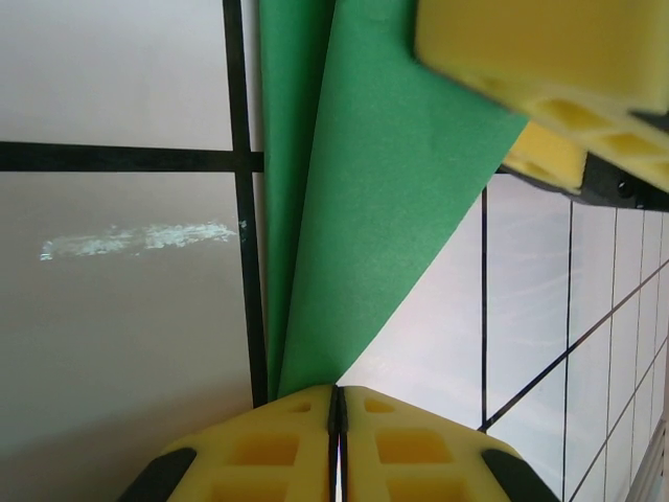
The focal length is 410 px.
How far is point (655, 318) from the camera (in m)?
0.440
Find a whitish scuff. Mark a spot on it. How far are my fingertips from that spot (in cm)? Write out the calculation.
Where the fingertips would meet: at (338, 404), depth: about 9.4 cm
Whitish scuff: at (133, 241), depth: about 6.7 cm
Forward = object depth - fingertip depth = 6.7 - 9.4 = -2.7 cm
Right of the fingertips: about -3.4 cm
Down from the fingertips: about -3.6 cm
Distance = sqrt(forward^2 + right^2 + down^2) = sqrt((-2.7)^2 + (-3.4)^2 + (-3.6)^2) = 5.6 cm
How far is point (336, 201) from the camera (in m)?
0.083
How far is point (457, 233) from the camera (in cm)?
13.8
